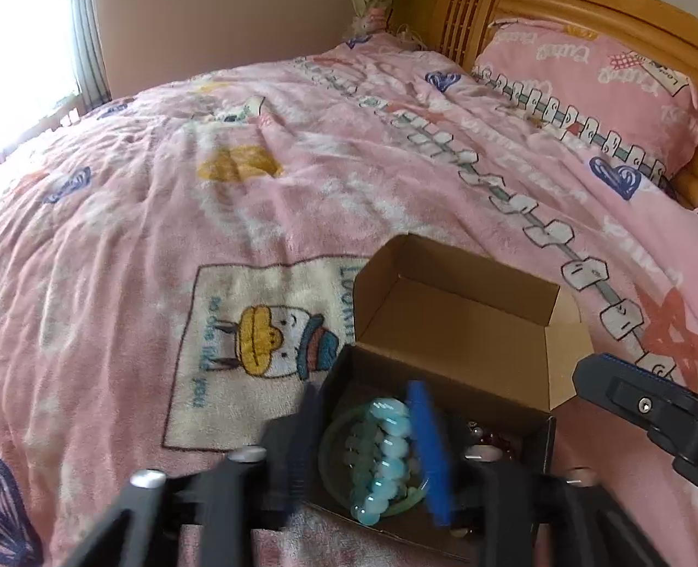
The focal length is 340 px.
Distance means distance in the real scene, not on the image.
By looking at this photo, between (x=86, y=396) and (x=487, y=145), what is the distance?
2.106ft

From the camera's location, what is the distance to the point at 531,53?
658mm

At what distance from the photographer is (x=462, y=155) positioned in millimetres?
468

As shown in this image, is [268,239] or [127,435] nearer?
[127,435]

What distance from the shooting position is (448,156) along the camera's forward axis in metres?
0.462

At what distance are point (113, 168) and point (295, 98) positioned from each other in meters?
0.390

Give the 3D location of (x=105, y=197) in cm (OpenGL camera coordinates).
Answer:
(-37.6, 14.2, -41.0)

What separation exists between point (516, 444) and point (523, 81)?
35.88 inches

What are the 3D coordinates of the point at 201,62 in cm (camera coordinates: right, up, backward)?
(-74.8, 113.2, -131.4)

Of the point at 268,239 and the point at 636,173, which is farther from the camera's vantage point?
the point at 636,173

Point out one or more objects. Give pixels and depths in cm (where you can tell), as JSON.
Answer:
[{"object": "pink blanket", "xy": [145, 220], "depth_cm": 36.0}, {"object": "pale green bangle", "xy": [335, 460]}, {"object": "light blue bead bracelet", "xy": [384, 460]}, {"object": "small cardboard box", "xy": [452, 329], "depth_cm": 24.0}]

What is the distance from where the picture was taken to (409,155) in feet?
1.475

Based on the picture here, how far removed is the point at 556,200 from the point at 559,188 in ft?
0.136

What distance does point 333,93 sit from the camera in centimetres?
68.3

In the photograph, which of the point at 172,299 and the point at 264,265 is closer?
the point at 172,299

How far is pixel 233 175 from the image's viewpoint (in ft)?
1.408

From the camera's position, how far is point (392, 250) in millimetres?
279

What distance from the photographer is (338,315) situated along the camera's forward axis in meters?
0.271
